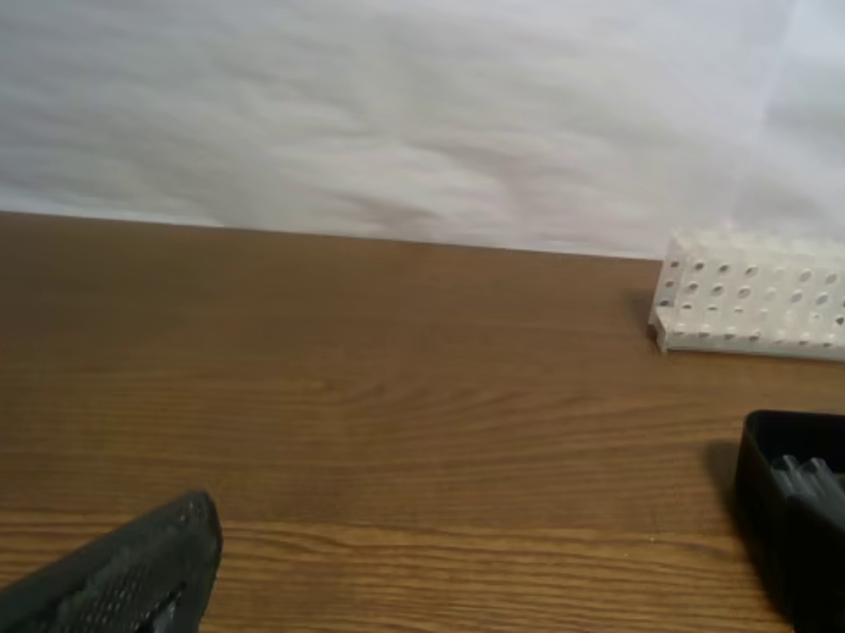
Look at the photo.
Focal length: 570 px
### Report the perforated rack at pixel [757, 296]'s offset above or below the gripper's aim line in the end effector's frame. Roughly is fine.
down by 4 inches

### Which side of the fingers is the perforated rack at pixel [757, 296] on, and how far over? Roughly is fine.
right by 8 inches

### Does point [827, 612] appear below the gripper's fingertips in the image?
yes

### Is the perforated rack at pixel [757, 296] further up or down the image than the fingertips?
up

